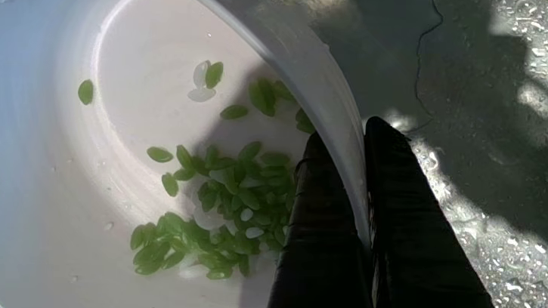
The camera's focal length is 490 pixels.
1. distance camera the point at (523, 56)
13.7 in
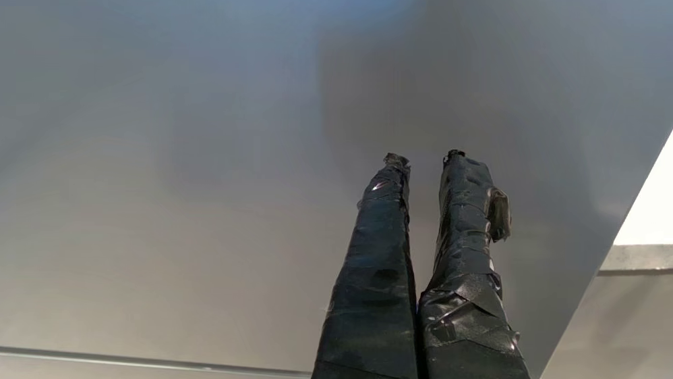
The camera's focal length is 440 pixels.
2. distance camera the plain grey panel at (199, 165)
8.7 in
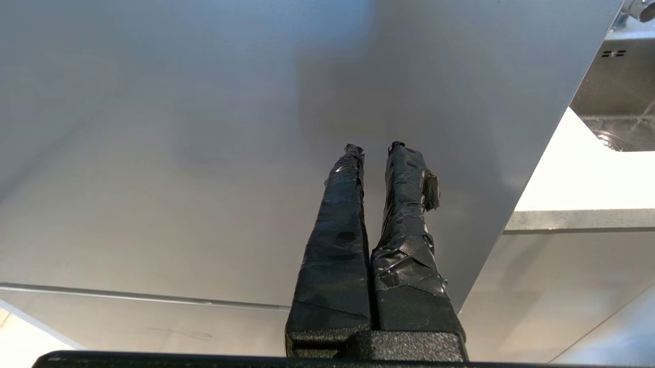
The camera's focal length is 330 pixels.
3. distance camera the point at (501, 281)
21.2 in
